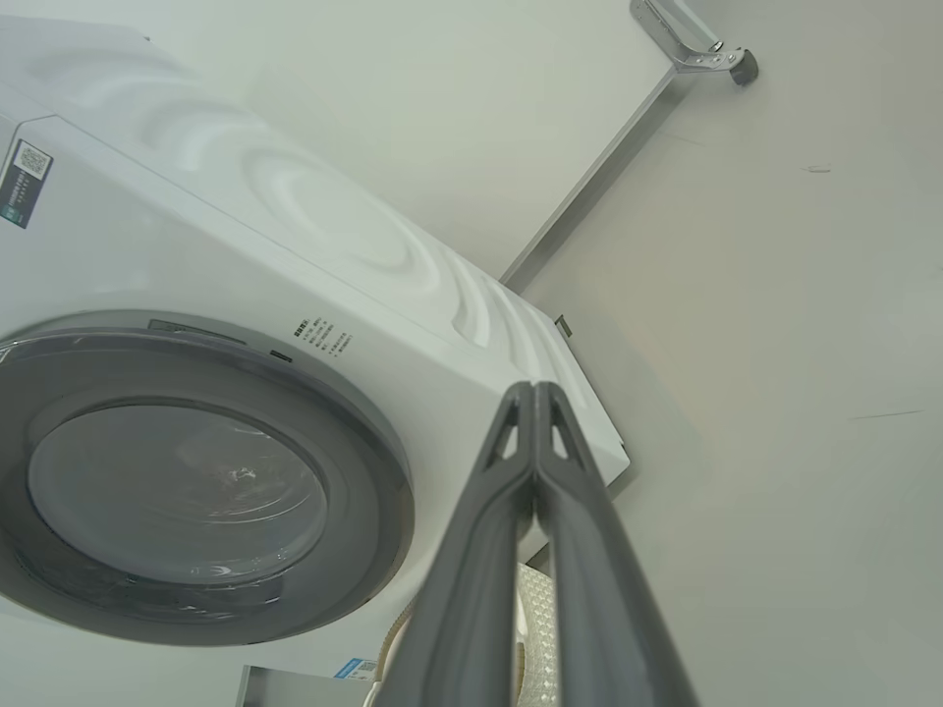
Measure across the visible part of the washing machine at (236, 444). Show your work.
Physical span: about 72.2 cm
Edge pixels: (216, 649), (268, 127)
Span in the image = sqrt((268 - 216)^2 + (649 - 127)^2) = 525 px
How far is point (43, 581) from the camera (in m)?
0.530
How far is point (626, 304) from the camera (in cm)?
88.5
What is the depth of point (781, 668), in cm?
43.3
